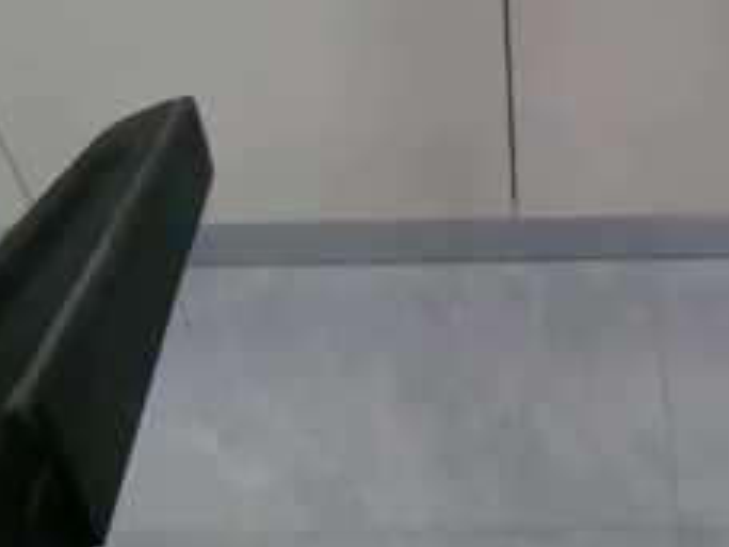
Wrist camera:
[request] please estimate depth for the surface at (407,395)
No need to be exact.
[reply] 38 inches
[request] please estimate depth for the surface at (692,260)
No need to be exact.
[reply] 39 inches
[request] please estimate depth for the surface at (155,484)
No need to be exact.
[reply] 37 inches
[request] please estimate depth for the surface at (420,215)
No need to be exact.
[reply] 37 inches
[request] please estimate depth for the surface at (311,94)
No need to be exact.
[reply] 33 inches
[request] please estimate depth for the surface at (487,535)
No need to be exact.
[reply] 34 inches
